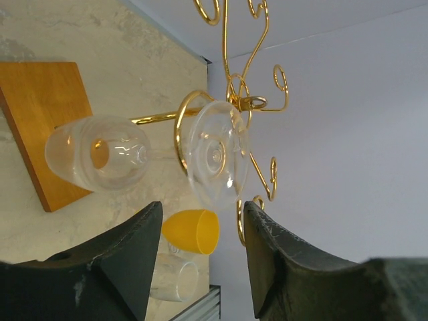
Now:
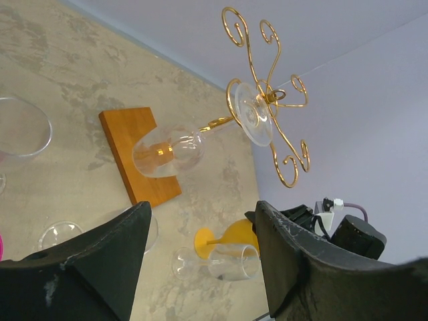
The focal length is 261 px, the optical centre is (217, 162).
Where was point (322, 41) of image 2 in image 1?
[309, 11]
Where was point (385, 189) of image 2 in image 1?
[337, 191]
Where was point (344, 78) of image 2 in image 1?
[322, 61]
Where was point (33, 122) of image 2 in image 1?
out of view
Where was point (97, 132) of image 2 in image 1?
out of view
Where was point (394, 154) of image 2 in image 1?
[355, 158]
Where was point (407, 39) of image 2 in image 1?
[398, 31]
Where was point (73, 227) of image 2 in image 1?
out of view
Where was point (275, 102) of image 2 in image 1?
[250, 111]
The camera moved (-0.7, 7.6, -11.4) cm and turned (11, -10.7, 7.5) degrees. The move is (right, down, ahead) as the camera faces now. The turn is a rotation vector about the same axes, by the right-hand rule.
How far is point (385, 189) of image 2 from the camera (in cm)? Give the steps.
Match in image 1: (337, 191)
Lens distortion: small
Without the rotation = (337, 191) rotated by (-11, 10.7, -7.5) degrees = (416, 228)
Disparity in y = 228 - 189 = 39 px
Pixels from centre = 228 - 162 = 66 px
Depth = (focal length * move down - pixels from centre * move ahead) / disparity = (261 * 7.6 - 66 * (-11.4)) / 39 = (1983.6 - (-752.4)) / 39 = 2736 / 39 = 70.2 cm
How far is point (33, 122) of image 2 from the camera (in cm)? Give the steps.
Match in image 1: out of view, so can't triangulate
Depth by eye ≈ 42.2 cm
